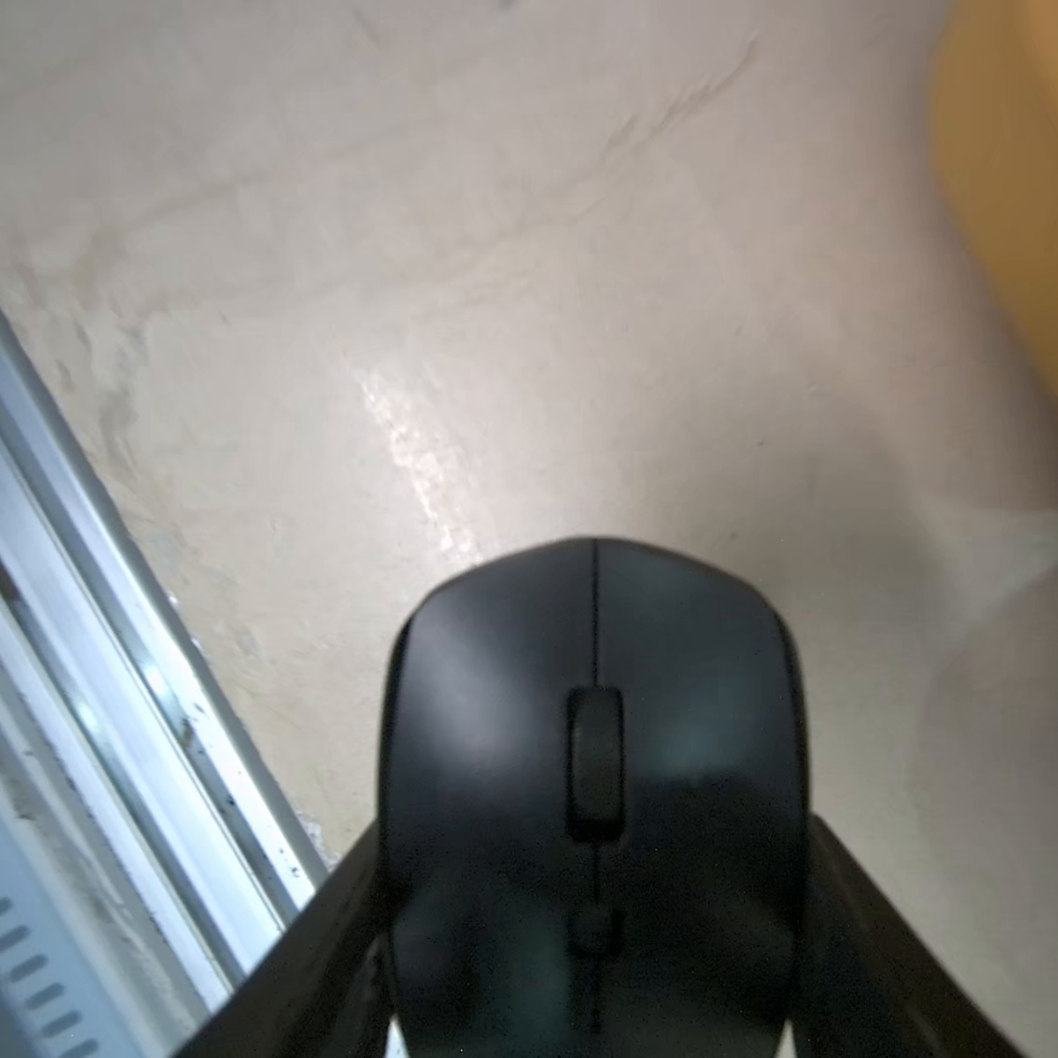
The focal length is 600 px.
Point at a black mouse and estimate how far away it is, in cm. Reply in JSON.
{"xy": [661, 644], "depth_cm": 7.8}
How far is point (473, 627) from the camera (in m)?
0.078
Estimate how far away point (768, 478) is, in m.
0.155
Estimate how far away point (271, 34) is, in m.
0.158
